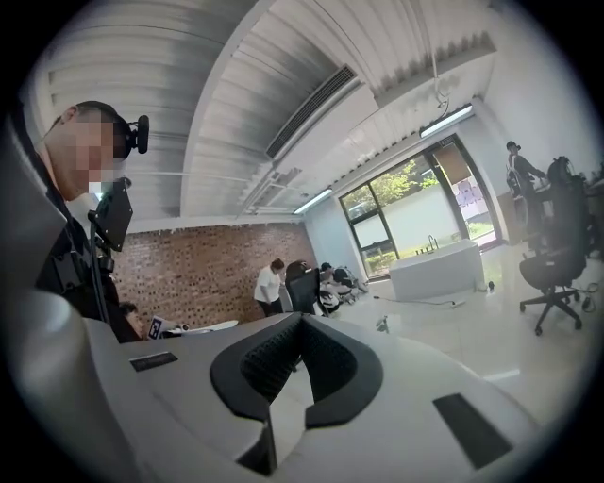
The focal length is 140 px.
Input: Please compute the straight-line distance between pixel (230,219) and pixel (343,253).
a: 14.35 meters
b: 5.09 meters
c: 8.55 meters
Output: b
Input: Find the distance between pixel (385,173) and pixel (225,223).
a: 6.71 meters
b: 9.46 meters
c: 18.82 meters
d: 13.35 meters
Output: a
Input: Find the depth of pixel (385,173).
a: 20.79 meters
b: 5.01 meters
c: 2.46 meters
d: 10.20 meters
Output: b
